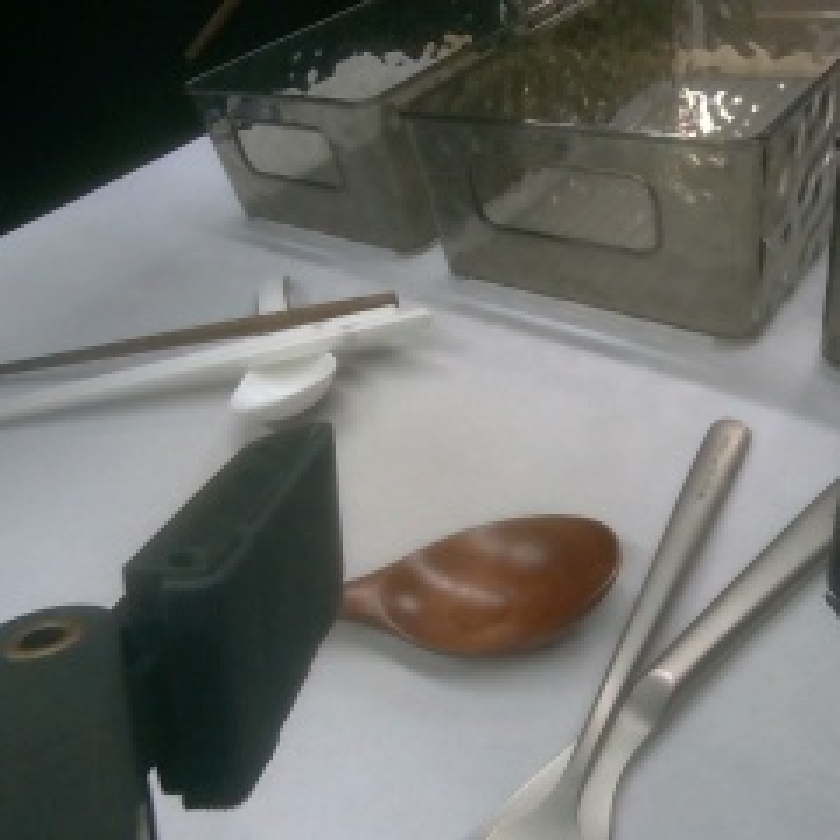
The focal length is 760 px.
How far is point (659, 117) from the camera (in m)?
0.445
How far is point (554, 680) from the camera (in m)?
0.192
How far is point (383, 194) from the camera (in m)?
0.357
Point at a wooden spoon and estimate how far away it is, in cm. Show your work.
Pixel: (495, 589)
Opposite edges: (470, 531), (494, 651)
Size in the image = sqrt((494 - 470)^2 + (651 - 531)^2) = 122 px
Real size: about 3.3 cm
Depth = focal length * real size / size in the image = 760 * 3.3 / 122 = 20.6 cm
